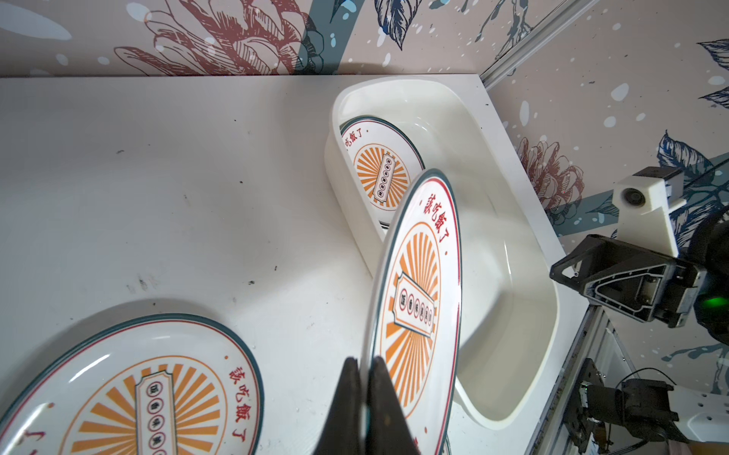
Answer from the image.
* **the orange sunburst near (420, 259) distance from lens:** 17cm
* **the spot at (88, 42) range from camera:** 26cm
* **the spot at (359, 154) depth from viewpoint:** 41cm
